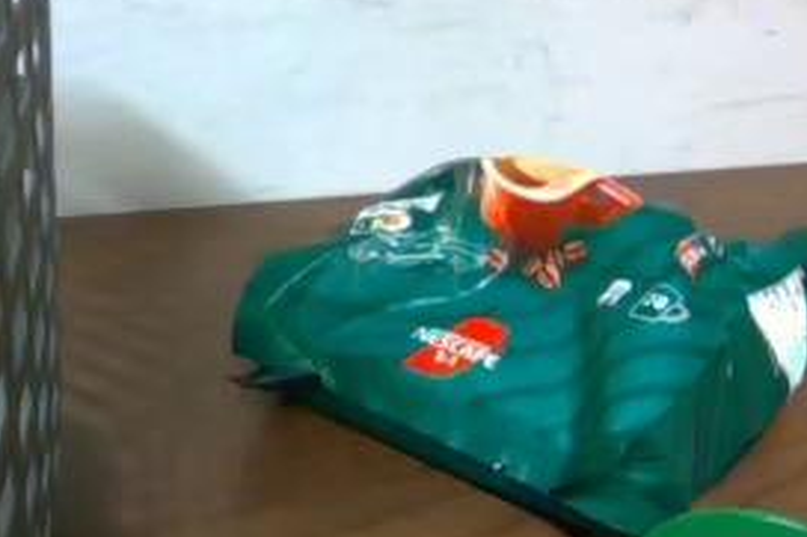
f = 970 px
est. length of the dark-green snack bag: 188 millimetres
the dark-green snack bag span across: 128 millimetres
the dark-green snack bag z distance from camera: 372 millimetres
